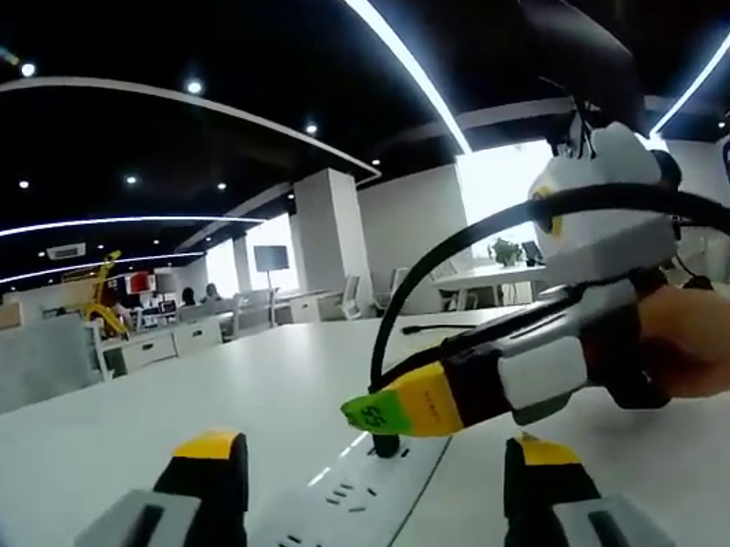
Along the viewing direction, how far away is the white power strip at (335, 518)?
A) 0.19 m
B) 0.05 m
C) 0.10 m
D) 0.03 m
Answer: C) 0.10 m
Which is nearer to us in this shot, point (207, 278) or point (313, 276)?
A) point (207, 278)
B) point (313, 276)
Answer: B) point (313, 276)
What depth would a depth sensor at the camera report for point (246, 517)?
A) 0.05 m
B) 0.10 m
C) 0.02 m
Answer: B) 0.10 m
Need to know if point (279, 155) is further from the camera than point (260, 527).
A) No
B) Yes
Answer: B) Yes
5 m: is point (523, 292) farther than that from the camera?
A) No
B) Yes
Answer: A) No
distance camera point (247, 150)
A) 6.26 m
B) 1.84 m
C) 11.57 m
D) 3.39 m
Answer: D) 3.39 m
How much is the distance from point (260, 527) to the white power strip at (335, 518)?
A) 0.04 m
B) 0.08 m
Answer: A) 0.04 m
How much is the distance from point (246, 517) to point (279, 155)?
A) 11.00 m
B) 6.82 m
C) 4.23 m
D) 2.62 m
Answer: C) 4.23 m
